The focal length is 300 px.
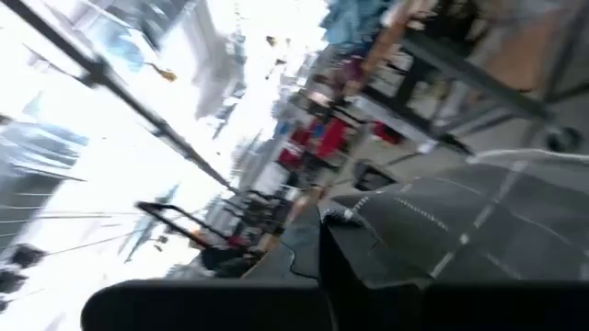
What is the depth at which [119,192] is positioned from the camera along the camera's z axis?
3.228 metres

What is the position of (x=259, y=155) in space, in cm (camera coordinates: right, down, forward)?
(-51.2, -15.8, 446.5)

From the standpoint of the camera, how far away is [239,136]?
4494mm

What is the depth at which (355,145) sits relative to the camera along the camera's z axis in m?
4.212

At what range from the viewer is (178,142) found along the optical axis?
3.365 meters

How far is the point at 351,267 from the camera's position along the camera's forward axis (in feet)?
0.224

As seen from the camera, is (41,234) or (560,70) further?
(41,234)

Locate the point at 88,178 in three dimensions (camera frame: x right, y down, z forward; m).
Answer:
(-1.890, 0.114, 2.725)

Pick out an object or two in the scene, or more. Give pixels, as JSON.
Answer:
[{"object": "towel", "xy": [460, 229]}]

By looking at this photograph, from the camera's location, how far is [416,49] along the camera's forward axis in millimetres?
1283

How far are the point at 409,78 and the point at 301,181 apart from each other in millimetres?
2501

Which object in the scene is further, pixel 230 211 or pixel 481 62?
pixel 230 211

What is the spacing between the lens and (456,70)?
1.254 m

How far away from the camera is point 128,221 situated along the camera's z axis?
433.6 cm

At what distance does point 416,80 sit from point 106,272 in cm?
473.0

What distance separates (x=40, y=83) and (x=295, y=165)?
291.9 cm

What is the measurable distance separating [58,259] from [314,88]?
3.889 metres

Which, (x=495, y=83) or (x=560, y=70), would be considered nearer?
(x=495, y=83)
